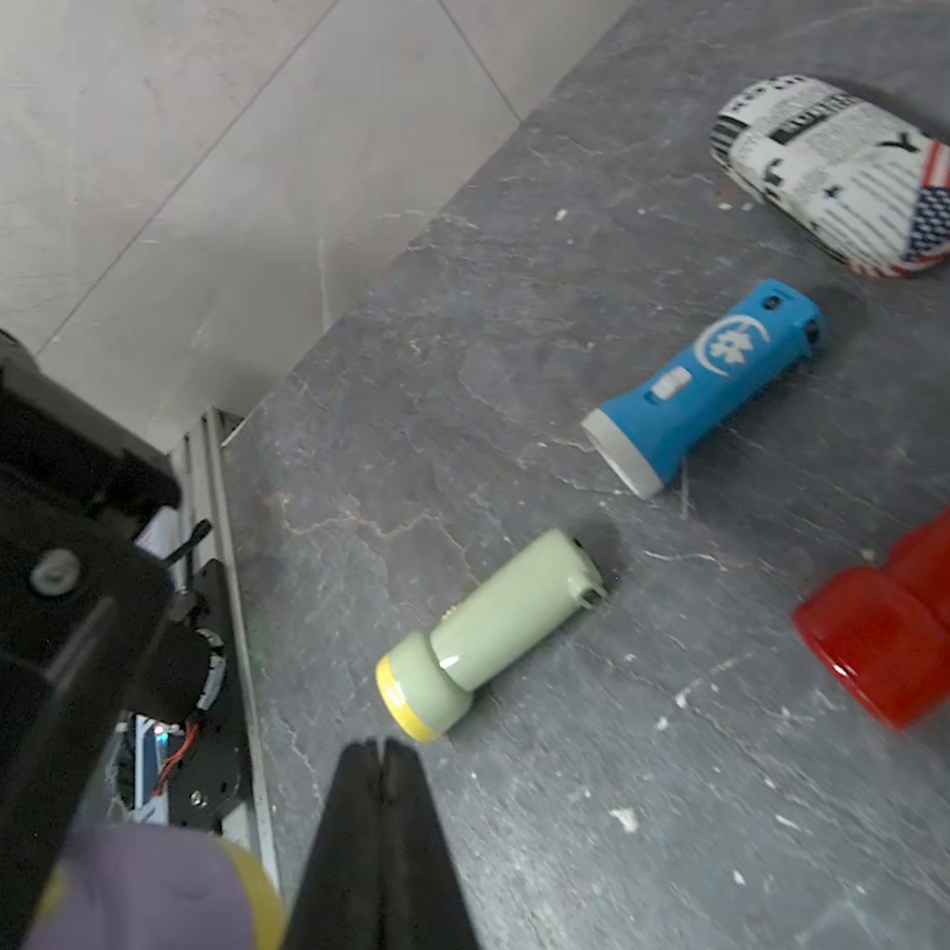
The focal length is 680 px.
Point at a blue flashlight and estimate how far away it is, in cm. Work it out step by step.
Location: (652, 422)
Edges: (610, 464), (806, 298)
Size in pixels = sqrt((806 - 610)**2 + (464 - 298)**2) = 257 px
Physical size ~ 11.5 cm
Depth = focal length * physical size / size in pixels = 680 * 11.5 / 257 = 30.4 cm
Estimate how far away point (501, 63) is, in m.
0.671
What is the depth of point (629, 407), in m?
0.335
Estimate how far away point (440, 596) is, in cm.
41.2
